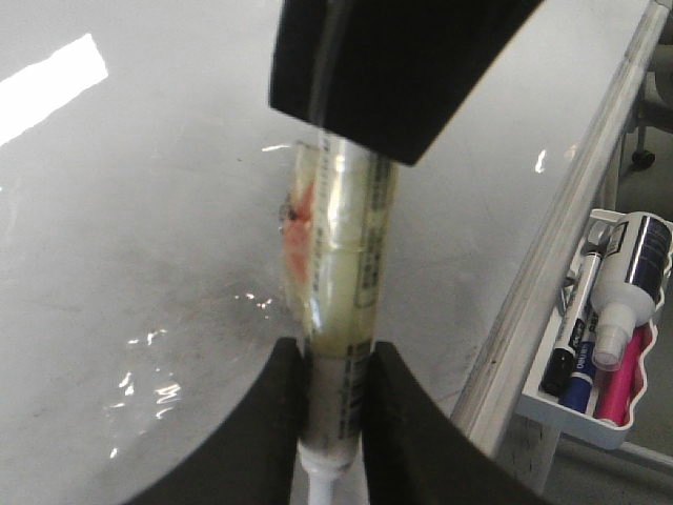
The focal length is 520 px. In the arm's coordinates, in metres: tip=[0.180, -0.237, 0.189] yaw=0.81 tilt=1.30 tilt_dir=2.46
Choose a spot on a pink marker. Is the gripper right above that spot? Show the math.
Pink marker: at (624, 370)
Going straight down, the gripper lands at: (335, 379)
Gap right in the picture: about 0.146 m
Gap up in the picture: about 0.158 m
Picture right, in the arm's axes = (cos(yaw), sin(yaw)) = (cos(0.81), sin(0.81)) = (0.689, 0.724)
Picture up, in the arm's axes = (-sin(yaw), cos(yaw)) = (-0.724, 0.689)
Move = gap right * picture right + gap up * picture up = 0.146 * (0.689, 0.724) + 0.158 * (-0.724, 0.689) = (-0.014, 0.215) m
Goal = tip + move = (0.180, -0.237) + (-0.014, 0.215) = (0.166, -0.022) m
Distance to move = sqrt((-0.014)^2 + 0.215^2) = 0.215 m
Lined up (within 0.02 m)? 0.215 >= 0.02, so no
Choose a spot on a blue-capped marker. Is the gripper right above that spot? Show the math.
Blue-capped marker: at (578, 386)
Going straight down, the gripper lands at: (335, 379)
Gap right in the picture: about 0.114 m
Gap up in the picture: about 0.151 m
Picture right, in the arm's axes = (cos(yaw), sin(yaw)) = (cos(0.81), sin(0.81)) = (0.689, 0.724)
Picture up, in the arm's axes = (-sin(yaw), cos(yaw)) = (-0.724, 0.689)
Move = gap right * picture right + gap up * picture up = 0.114 * (0.689, 0.724) + 0.151 * (-0.724, 0.689) = (-0.031, 0.187) m
Goal = tip + move = (0.180, -0.237) + (-0.031, 0.187) = (0.149, -0.050) m
Distance to move = sqrt((-0.031)^2 + 0.187^2) = 0.190 m
Lined up (within 0.02 m)? 0.190 >= 0.02, so no
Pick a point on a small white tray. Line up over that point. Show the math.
Small white tray: at (571, 415)
Going straight down, the gripper lands at: (335, 379)
Gap right in the picture: about 0.102 m
Gap up in the picture: about 0.130 m, ignoring height (the point only appears below the landing spot because of the viewpoint)
Picture right, in the arm's axes = (cos(yaw), sin(yaw)) = (cos(0.81), sin(0.81)) = (0.689, 0.724)
Picture up, in the arm's axes = (-sin(yaw), cos(yaw)) = (-0.724, 0.689)
Move = gap right * picture right + gap up * picture up = 0.102 * (0.689, 0.724) + 0.130 * (-0.724, 0.689) = (-0.024, 0.163) m
Goal = tip + move = (0.180, -0.237) + (-0.024, 0.163) = (0.156, -0.074) m
Distance to move = sqrt((-0.024)^2 + 0.163^2) = 0.165 m
Lined up before the move (within 0.02 m)? 0.165 >= 0.02, so no
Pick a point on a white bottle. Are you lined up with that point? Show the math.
White bottle: at (641, 264)
Going straight down, the gripper lands at: (335, 379)
Gap right in the picture: about 0.184 m
Gap up in the picture: about 0.224 m
Picture right, in the arm's axes = (cos(yaw), sin(yaw)) = (cos(0.81), sin(0.81)) = (0.689, 0.724)
Picture up, in the arm's axes = (-sin(yaw), cos(yaw)) = (-0.724, 0.689)
Move = gap right * picture right + gap up * picture up = 0.184 * (0.689, 0.724) + 0.224 * (-0.724, 0.689) = (-0.035, 0.288) m
Goal = tip + move = (0.180, -0.237) + (-0.035, 0.288) = (0.145, 0.051) m
Distance to move = sqrt((-0.035)^2 + 0.288^2) = 0.290 m
Lined up (within 0.02 m)? 0.290 >= 0.02, so no
